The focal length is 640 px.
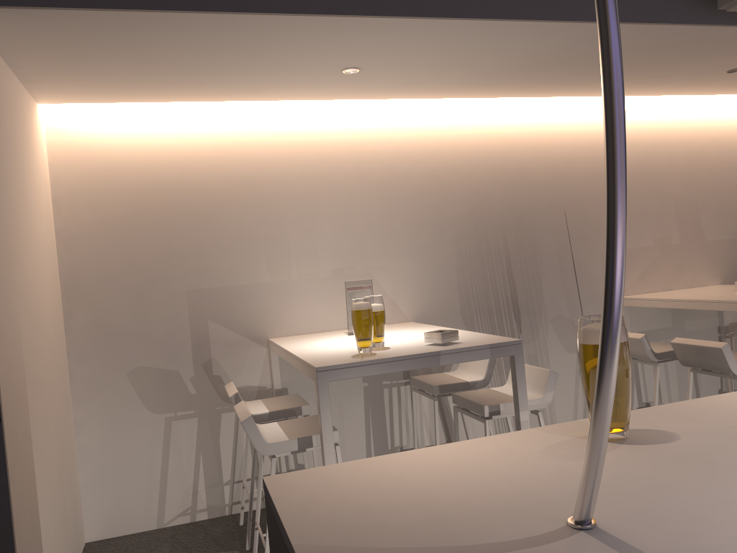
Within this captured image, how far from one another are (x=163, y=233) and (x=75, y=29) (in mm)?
1518

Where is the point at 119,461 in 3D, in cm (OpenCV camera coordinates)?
(-152, 113, 390)

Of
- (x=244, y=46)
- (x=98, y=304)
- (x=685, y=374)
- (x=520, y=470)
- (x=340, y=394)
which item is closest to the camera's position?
(x=520, y=470)

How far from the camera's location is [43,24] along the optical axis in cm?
260

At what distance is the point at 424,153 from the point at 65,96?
230 cm

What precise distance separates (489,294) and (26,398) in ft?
9.93

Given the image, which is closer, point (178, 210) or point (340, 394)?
point (178, 210)

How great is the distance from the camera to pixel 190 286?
4033mm

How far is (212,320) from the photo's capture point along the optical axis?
160 inches

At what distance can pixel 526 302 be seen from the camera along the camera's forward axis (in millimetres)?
4709

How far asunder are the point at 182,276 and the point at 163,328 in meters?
0.35

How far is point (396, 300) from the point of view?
4.42 meters

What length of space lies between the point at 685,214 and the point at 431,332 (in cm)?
311

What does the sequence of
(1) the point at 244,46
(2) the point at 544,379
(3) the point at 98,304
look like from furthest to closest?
(3) the point at 98,304 → (2) the point at 544,379 → (1) the point at 244,46

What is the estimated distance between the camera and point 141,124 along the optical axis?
13.0 ft

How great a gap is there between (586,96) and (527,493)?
422cm

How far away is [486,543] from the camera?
2.89ft

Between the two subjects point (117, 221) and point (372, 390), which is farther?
point (372, 390)

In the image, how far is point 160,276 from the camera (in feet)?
13.1

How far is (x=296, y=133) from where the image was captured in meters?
4.24

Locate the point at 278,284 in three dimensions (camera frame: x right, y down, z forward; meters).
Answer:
(-0.59, 0.05, 4.19)

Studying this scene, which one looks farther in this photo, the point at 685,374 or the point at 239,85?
the point at 685,374

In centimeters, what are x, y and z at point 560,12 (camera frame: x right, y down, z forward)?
(93, -128, 309)
